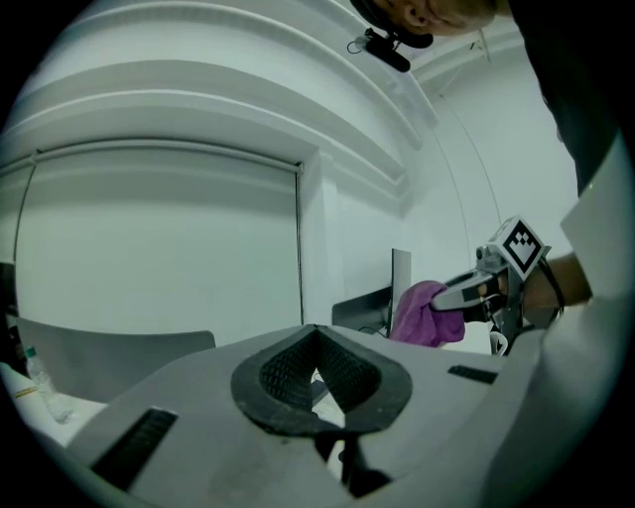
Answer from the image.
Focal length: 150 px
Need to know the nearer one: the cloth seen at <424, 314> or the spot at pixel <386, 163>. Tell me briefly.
The cloth seen at <424, 314> is nearer the lens.
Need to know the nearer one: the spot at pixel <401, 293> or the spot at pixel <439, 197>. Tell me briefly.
The spot at pixel <401, 293> is nearer the lens.
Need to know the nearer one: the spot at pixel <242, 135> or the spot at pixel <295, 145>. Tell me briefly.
The spot at pixel <242, 135> is nearer the lens.
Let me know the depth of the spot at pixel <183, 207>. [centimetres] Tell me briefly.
50.3 centimeters or so.
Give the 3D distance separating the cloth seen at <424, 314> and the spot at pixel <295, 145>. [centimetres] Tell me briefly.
Best guess: 88.4 centimeters.
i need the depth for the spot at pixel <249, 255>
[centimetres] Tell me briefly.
Depth: 66.6 centimeters.
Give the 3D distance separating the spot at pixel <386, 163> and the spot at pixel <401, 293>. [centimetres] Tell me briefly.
roughly 115.2 centimeters
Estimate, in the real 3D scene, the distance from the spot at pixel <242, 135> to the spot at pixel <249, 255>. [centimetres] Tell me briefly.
Estimated: 59.2 centimeters.
